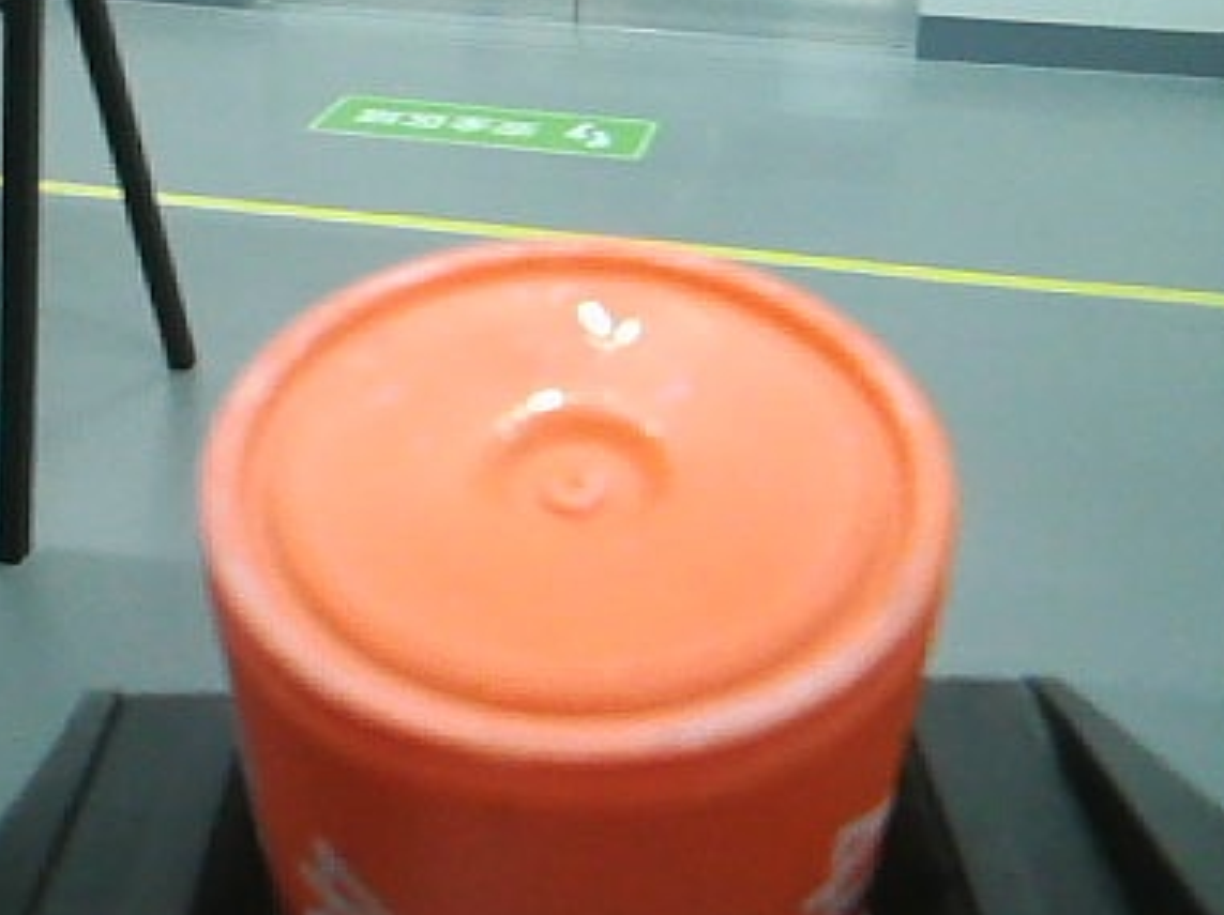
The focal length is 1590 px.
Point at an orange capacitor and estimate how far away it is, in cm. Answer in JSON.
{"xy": [576, 608], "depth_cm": 8.2}
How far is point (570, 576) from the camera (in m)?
0.083
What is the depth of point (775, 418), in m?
0.091
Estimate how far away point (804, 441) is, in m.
0.090
